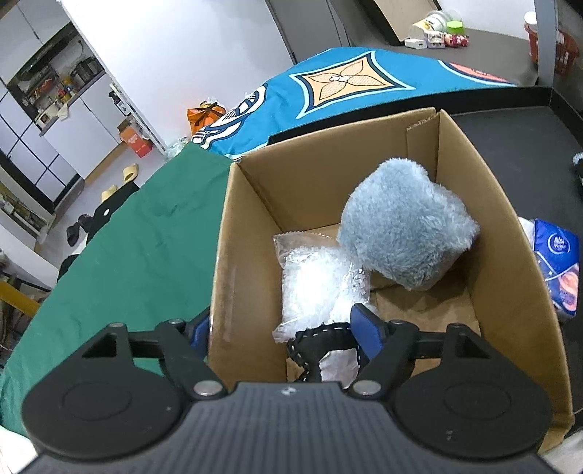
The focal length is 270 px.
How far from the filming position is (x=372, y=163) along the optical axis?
181 mm

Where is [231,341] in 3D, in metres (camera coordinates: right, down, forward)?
(-0.027, 0.048, 0.126)

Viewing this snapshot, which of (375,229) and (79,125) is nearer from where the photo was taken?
(375,229)

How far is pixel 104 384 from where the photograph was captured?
0.168ft

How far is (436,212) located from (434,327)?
8.9 cm

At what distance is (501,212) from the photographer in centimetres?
10.0

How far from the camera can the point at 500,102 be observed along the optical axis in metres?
0.222

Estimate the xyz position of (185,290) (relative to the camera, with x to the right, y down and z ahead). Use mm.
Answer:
(-111, 51, 281)

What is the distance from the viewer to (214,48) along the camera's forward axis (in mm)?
1083

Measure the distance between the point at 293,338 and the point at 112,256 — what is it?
1.194 ft

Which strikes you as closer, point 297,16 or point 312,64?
point 312,64

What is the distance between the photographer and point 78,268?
409mm

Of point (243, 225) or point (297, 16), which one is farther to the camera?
point (297, 16)

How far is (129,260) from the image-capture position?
35.3 centimetres

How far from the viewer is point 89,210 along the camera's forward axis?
164.3 centimetres

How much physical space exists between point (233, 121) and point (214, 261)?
0.926 ft

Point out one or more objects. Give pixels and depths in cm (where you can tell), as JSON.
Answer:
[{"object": "fluffy blue-grey cushion", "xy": [405, 226], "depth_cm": 12.4}, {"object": "clear plastic bag", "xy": [317, 284]}, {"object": "cardboard box", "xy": [328, 175], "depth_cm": 19.2}]

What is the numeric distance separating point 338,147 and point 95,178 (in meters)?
2.583
